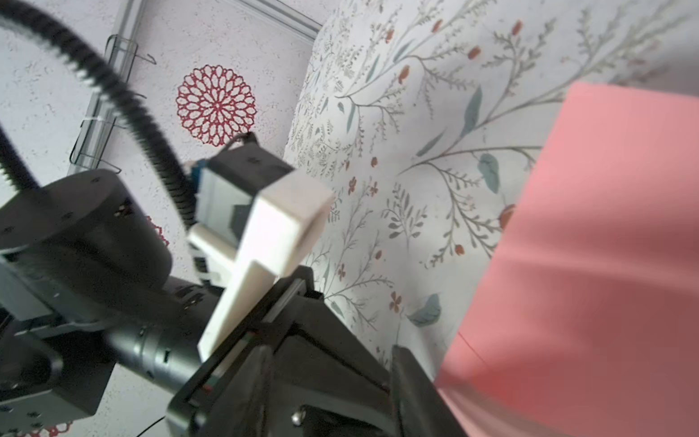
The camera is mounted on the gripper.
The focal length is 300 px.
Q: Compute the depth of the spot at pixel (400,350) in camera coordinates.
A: approx. 9.4 centimeters
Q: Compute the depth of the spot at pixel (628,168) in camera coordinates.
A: approx. 10.0 centimeters
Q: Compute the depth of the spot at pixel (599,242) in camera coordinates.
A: approx. 10.5 centimeters
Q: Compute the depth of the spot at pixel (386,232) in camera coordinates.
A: approx. 22.6 centimeters
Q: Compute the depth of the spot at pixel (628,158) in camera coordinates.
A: approx. 10.0 centimeters
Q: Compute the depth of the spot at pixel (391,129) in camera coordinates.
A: approx. 25.1 centimeters
